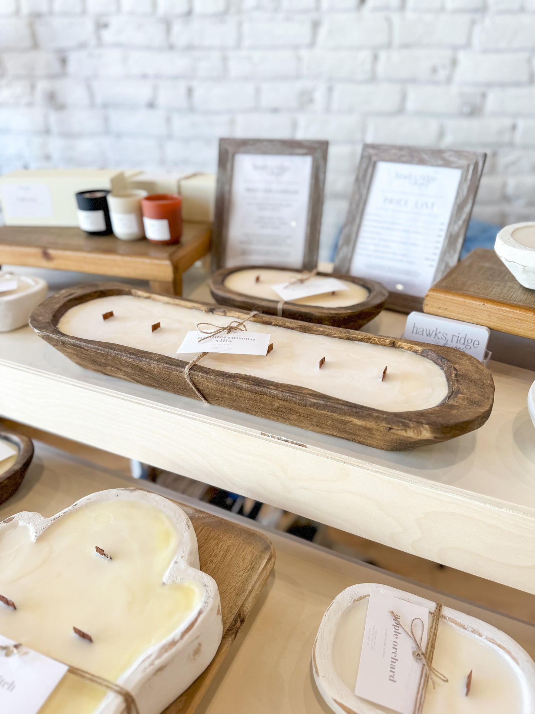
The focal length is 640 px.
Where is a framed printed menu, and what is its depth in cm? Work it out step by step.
Location: (407, 218)
Endpoints: (387, 305), (438, 150)
Size in pixels = sqrt((438 - 387)^2 + (305 - 150)^2) = 163 px
True size: about 21.5 cm
Depth = focal length * true size / size in pixels = 640 * 21.5 / 163 = 84.4 cm
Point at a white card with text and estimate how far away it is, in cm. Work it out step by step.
Location: (226, 342)
Endpoints: (180, 345), (269, 342)
Size in pixels = sqrt((269 - 180)^2 + (345 - 342)^2) = 89 px
True size: about 9.2 cm
Depth = focal length * true size / size in pixels = 640 * 9.2 / 89 = 66.2 cm
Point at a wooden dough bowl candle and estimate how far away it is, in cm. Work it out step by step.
Location: (276, 375)
Endpoints: (33, 315), (486, 411)
Size in pixels = sqrt((486 - 33)^2 + (411 - 315)^2) = 463 px
True size: about 46.3 cm
Depth = focal length * true size / size in pixels = 640 * 46.3 / 463 = 64.0 cm
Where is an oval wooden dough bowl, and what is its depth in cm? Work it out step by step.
Location: (272, 393)
Endpoints: (30, 322), (486, 418)
Size in pixels = sqrt((486 - 30)^2 + (418 - 322)^2) = 466 px
True size: about 44.3 cm
Depth = focal length * true size / size in pixels = 640 * 44.3 / 466 = 60.8 cm
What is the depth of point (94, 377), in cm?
71.6
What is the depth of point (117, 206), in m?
0.91
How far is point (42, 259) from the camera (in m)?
0.93
